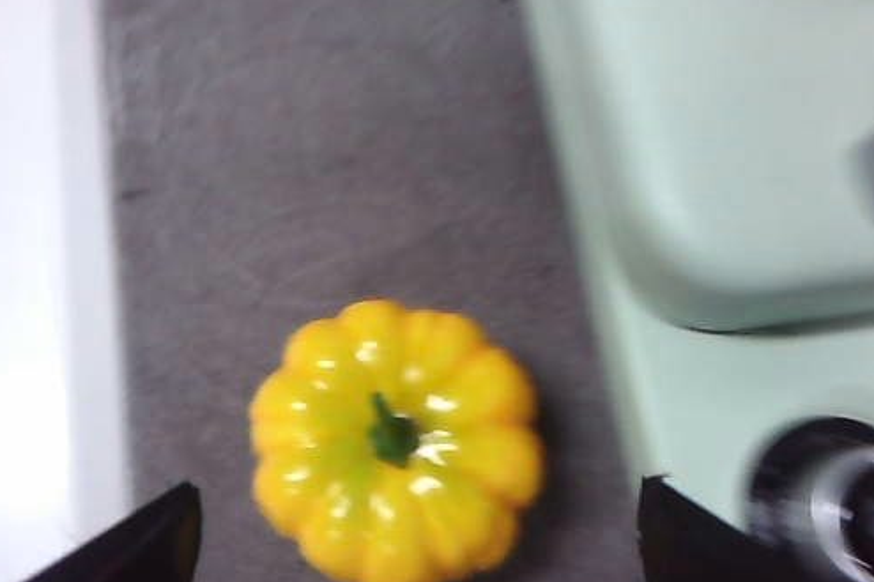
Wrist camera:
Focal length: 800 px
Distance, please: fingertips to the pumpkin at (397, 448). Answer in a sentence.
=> The distance from the fingertips to the pumpkin at (397, 448) is 78 mm.
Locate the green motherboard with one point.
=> I can't spot any green motherboard.
